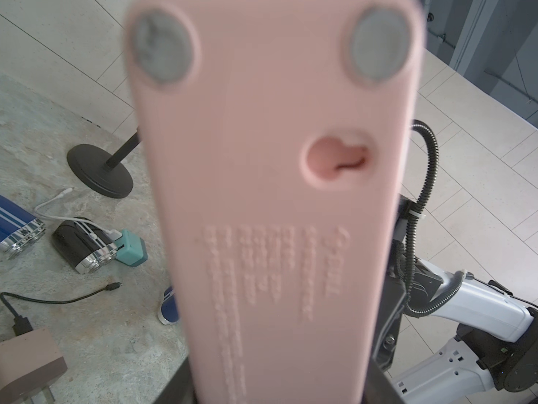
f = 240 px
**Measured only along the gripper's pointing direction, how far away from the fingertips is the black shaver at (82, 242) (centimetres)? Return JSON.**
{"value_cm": 19.3}

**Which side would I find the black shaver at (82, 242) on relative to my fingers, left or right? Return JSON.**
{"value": "left"}

